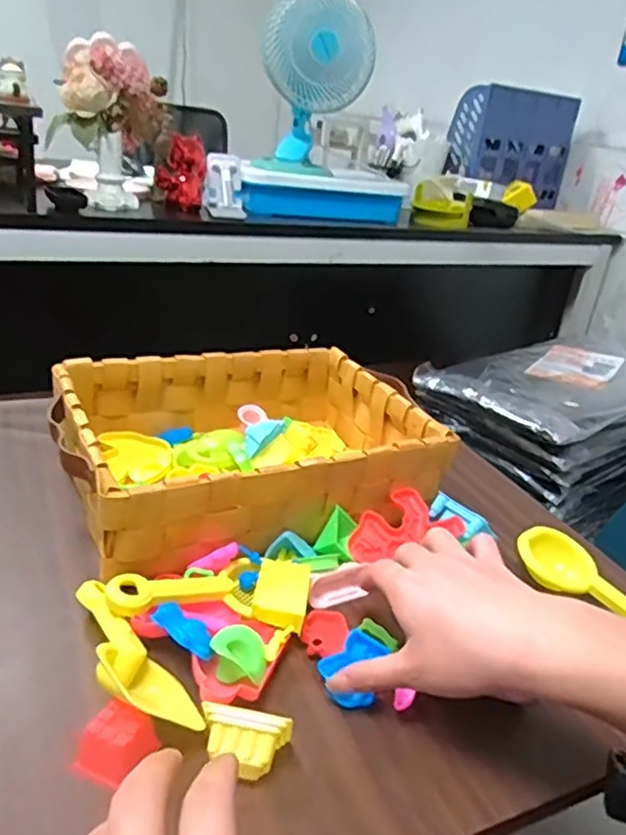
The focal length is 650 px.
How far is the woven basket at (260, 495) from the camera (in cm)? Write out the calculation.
Edges: (61, 465), (457, 446)
Physical size ~ 37.6 cm
Size in pixels = sqrt((457 - 61)**2 + (465 - 446)**2) = 396 px
Distance from the camera = focal length * physical size / size in pixels = 650 * 37.6 / 396 = 61.7 cm
